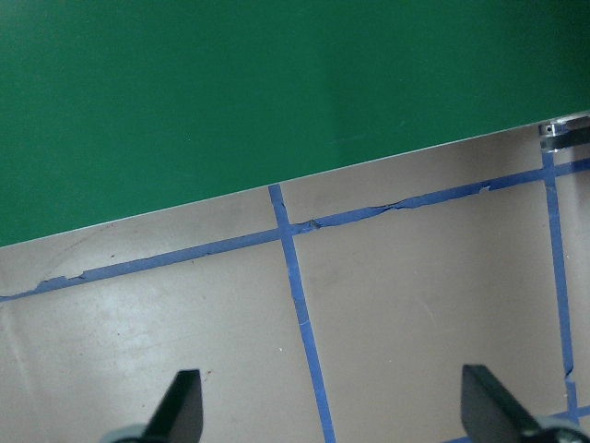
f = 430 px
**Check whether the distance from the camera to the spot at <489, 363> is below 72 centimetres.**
yes

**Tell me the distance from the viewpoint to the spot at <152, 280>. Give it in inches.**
14.5 inches

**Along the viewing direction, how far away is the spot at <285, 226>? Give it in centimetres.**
36.8 centimetres

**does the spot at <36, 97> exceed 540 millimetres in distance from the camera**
no

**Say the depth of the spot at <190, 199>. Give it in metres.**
0.290 metres

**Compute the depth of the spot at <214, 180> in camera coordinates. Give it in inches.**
11.4 inches

